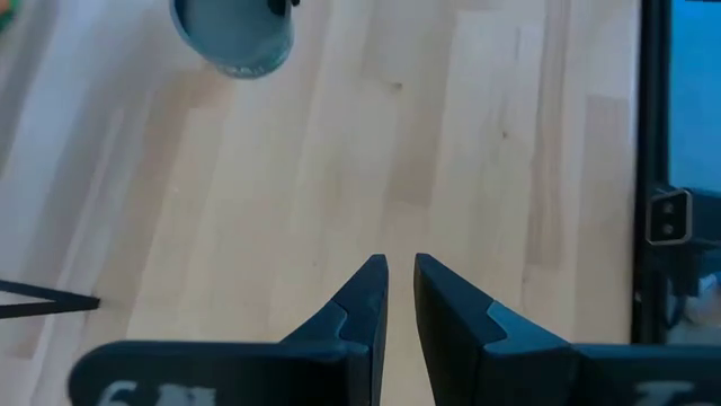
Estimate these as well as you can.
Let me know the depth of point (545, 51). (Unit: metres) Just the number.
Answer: 0.385
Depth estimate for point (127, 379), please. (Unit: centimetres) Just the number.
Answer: 3.6
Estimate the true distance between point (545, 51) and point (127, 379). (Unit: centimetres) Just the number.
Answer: 44.9
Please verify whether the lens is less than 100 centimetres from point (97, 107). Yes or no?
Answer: Yes.
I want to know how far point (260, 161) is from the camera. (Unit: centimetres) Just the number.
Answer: 39.2
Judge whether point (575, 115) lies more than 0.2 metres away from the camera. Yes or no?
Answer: Yes.
